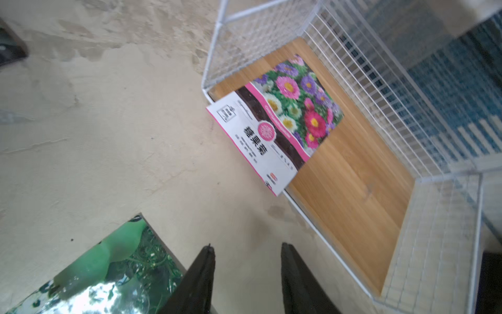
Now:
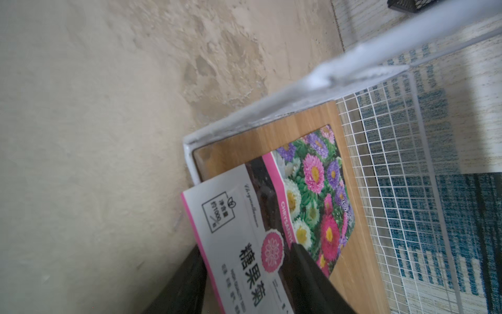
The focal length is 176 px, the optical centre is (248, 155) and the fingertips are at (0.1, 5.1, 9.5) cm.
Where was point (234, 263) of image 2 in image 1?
[242, 134]
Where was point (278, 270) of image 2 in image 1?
[274, 141]
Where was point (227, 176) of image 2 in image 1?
[226, 98]
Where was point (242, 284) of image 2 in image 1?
[250, 144]
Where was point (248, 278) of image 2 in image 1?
[252, 141]
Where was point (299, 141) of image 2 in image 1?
[270, 71]
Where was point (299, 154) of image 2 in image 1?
[271, 78]
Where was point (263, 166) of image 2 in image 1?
[246, 89]
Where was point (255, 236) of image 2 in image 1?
[251, 123]
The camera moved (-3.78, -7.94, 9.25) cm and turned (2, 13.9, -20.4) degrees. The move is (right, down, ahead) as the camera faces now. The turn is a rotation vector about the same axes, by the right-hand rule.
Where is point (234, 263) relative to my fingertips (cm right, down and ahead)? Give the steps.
Same point in image 1: (242, 134)
Lens distortion: small
Corrected for the turn = (242, 134) rotated by (-2, -13.9, 20.4) degrees = (206, 131)
Shift in y = 131 - 263 = -132 px
Pixels from centre = 131 - 155 = -24 px
Depth = (focal length * move down - pixels from centre * move ahead) / shift = (176 * (-7.94) - (-24) * 9.25) / (-132) = (-1397.44 - (-222)) / (-132) = -1175.44 / (-132) = 8.9 cm
Right of the camera ≈ -0.7 cm
Down from the camera ≈ 5.1 cm
From the fingertips = (right, down, depth) - fingertips = (-0.7, 5.1, 8.9) - (0.1, 5.1, 9.5) = (-0.8, 0.0, -0.6) cm
Between the fingers? yes
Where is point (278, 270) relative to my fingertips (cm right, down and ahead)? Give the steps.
Same point in image 1: (274, 141)
Lens distortion: small
Corrected for the turn = (274, 141) rotated by (-2, -13.9, 20.4) degrees = (234, 149)
Shift in y = 149 - 270 = -121 px
Pixels from centre = 149 - 155 = -6 px
Depth = (focal length * move down - pixels from centre * move ahead) / shift = (176 * (-7.94) - (-6) * 9.25) / (-121) = (-1397.44 - (-55.5)) / (-121) = -1341.94 / (-121) = 11.1 cm
Right of the camera ≈ 1.9 cm
Down from the camera ≈ 6.8 cm
From the fingertips = (right, down, depth) - fingertips = (1.9, 6.8, 11.1) - (0.1, 5.1, 9.5) = (1.8, 1.7, 1.6) cm
Between the fingers? no
